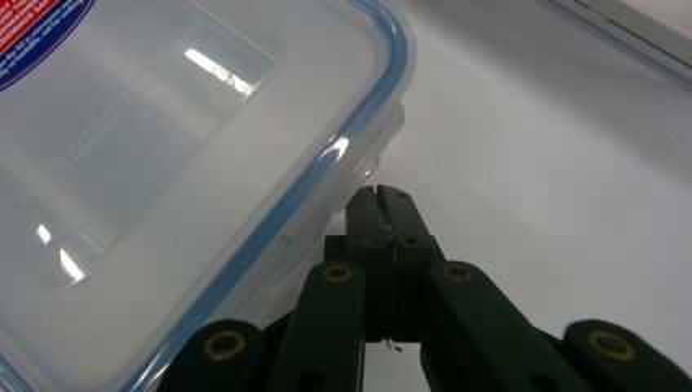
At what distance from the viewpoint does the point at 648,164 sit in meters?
0.145

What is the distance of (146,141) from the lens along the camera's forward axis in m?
0.160

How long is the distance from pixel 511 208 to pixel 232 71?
0.459 ft

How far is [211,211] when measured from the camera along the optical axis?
0.148 m

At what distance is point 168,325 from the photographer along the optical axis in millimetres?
129

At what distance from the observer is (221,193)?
15.1cm

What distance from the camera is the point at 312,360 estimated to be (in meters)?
0.052

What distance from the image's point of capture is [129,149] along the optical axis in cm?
15.9

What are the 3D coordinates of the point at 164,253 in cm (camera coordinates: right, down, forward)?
(-7.3, 2.3, 14.3)

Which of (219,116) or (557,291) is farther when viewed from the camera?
(219,116)

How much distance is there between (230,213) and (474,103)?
11.6 cm

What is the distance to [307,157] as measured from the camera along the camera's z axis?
15.2 centimetres

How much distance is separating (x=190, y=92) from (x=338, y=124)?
7.2cm

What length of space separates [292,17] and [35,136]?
13.2cm

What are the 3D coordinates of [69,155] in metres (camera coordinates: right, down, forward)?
(-0.124, -0.018, 0.158)

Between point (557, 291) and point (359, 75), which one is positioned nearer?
point (557, 291)
